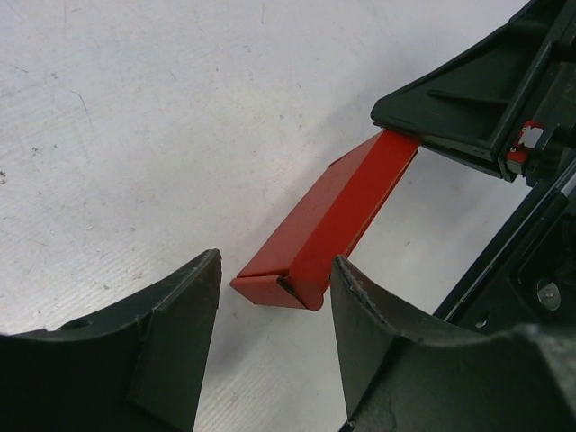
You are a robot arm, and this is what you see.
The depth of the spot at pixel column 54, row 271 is 207 mm.
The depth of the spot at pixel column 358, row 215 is 177 mm.
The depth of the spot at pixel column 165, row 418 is 87 mm.
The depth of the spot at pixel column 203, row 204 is 247 mm.
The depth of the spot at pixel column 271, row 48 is 302 mm.
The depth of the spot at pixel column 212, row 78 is 276 mm.
